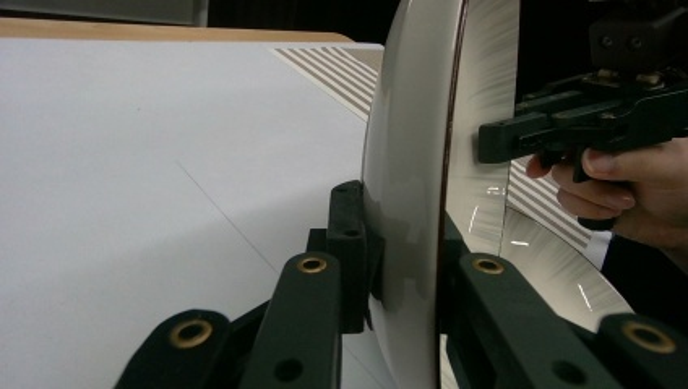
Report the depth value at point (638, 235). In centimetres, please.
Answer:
25.5
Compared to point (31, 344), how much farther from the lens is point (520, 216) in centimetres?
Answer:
13.1
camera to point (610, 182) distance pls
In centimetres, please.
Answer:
23.7
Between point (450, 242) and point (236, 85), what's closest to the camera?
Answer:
point (450, 242)
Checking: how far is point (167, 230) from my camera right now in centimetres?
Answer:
21.4
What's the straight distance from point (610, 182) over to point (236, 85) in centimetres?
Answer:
35.3
